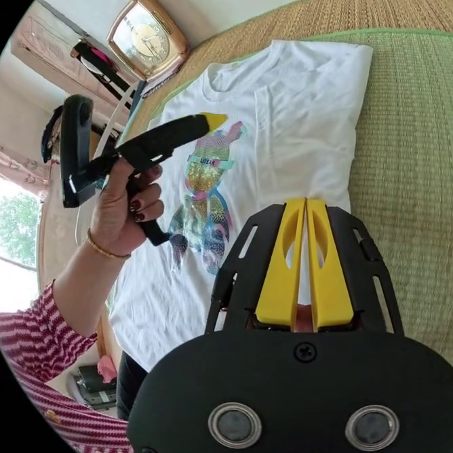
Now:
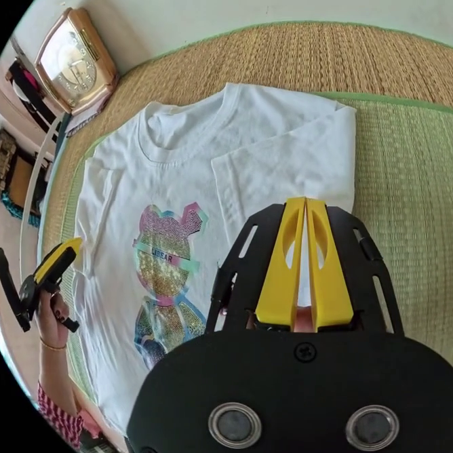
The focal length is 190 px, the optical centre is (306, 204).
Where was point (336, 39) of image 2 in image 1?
[364, 0]
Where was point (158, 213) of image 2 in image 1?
[211, 133]
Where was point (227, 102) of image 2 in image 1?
[272, 54]
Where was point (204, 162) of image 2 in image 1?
[250, 94]
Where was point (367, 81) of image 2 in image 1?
[386, 21]
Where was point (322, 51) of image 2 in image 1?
[351, 8]
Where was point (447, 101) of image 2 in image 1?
out of view
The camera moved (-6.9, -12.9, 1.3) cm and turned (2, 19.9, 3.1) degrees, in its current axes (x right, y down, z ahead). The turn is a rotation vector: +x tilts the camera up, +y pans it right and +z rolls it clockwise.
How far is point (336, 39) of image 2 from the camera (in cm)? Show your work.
In image 1: (364, 0)
Lens distortion: too large to triangulate
Estimated depth ~ 32.1 cm
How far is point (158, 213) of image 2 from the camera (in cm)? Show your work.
In image 1: (211, 133)
Lens distortion: too large to triangulate
Estimated depth ~ 23.8 cm
